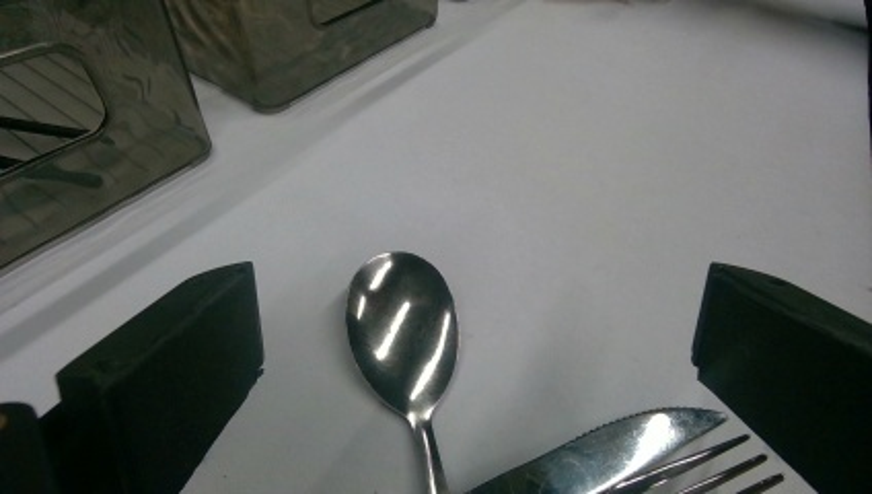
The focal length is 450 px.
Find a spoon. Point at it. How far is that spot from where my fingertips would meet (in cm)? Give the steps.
Where the fingertips would meet: at (474, 276), depth ~ 11.4 cm
Spoon: at (402, 320), depth ~ 14.0 cm
Ahead = object depth - fingertip depth = 14.0 - 11.4 = 2.6 cm
Right of the fingertips ~ -2.0 cm
Down from the fingertips ~ 1.5 cm
Distance = sqrt(ahead**2 + right**2 + down**2) = sqrt(2.6**2 + (-2.0)**2 + 1.5**2) = 3.6 cm
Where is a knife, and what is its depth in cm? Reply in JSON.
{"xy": [578, 468], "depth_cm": 12.2}
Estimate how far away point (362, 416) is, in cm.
13.0
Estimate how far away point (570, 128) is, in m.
0.235
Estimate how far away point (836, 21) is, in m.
0.369
